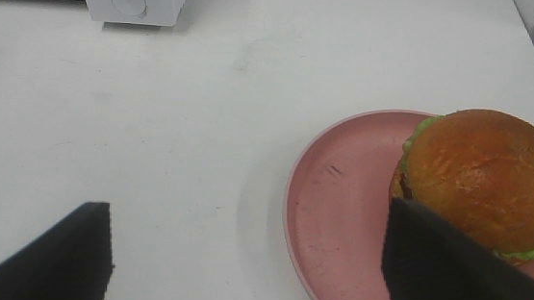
Between the round pink plate at (344, 225) and the burger at (479, 176), the end effector is closest to the burger.
